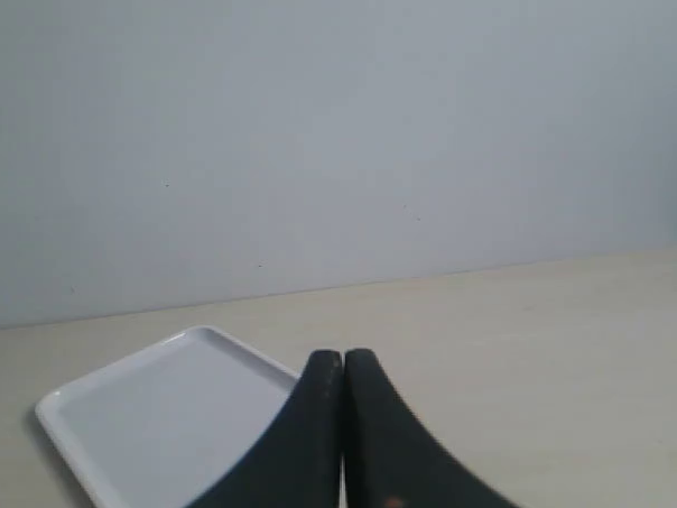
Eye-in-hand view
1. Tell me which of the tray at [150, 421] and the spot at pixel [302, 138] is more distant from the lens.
The spot at pixel [302, 138]
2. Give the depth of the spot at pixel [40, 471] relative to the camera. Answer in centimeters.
~44.5 cm
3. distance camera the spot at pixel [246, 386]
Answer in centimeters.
~51.8 cm
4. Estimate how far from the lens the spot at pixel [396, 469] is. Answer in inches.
~2.9 in
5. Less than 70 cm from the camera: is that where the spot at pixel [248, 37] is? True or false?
True
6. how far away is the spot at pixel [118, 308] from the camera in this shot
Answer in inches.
~28.2 in
